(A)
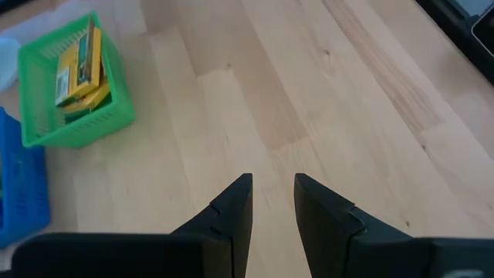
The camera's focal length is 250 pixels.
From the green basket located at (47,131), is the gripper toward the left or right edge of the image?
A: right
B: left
A
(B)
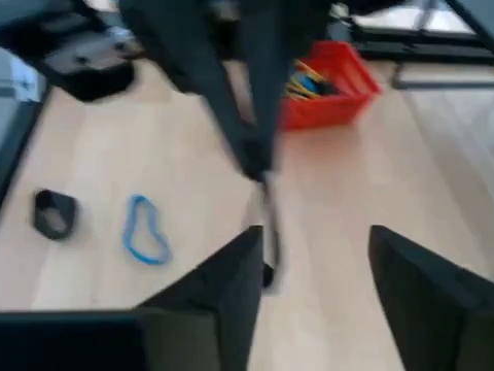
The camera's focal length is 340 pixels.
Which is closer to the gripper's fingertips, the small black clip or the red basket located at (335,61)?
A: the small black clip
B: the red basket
A
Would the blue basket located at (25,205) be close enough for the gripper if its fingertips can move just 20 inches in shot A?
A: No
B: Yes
B
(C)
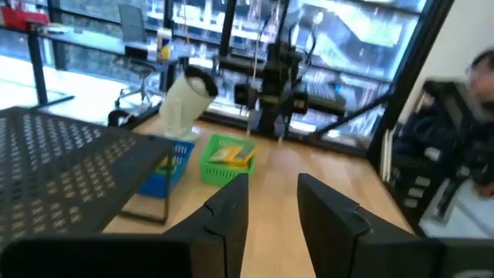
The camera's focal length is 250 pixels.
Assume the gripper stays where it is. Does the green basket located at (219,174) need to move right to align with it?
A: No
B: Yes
B
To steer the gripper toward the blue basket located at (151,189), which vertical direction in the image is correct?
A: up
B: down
B
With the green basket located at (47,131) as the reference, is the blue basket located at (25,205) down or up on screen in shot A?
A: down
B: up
A
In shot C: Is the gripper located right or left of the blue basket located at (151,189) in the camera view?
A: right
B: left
A
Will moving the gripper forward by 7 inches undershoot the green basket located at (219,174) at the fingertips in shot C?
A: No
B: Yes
B
